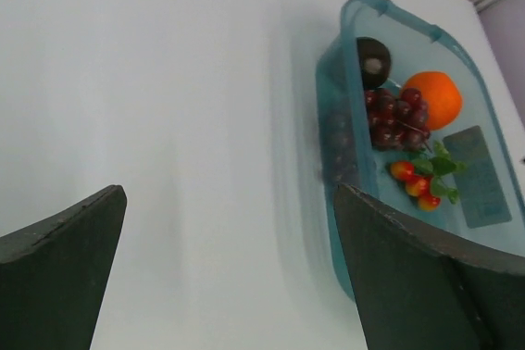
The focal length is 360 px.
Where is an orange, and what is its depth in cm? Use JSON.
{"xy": [437, 87], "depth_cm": 44.3}
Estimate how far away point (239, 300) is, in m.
0.292
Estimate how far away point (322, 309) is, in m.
0.328
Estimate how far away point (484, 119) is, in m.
0.453
